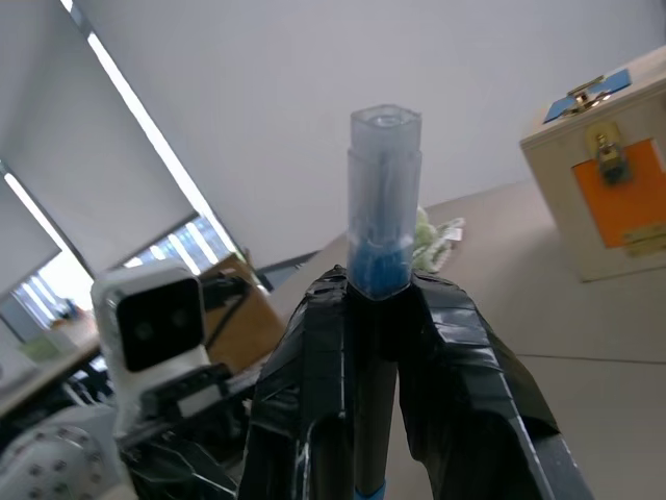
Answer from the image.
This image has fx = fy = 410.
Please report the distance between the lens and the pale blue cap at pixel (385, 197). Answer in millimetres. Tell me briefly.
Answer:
The distance between the lens and the pale blue cap at pixel (385, 197) is 70 mm.
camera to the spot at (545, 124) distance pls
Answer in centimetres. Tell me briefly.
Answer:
The camera is separated from the spot at (545, 124) by 30 cm.
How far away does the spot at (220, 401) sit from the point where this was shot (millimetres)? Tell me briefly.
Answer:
The camera is separated from the spot at (220, 401) by 177 mm.
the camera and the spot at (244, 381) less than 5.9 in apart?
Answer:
no
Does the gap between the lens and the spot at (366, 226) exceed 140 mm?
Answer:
no
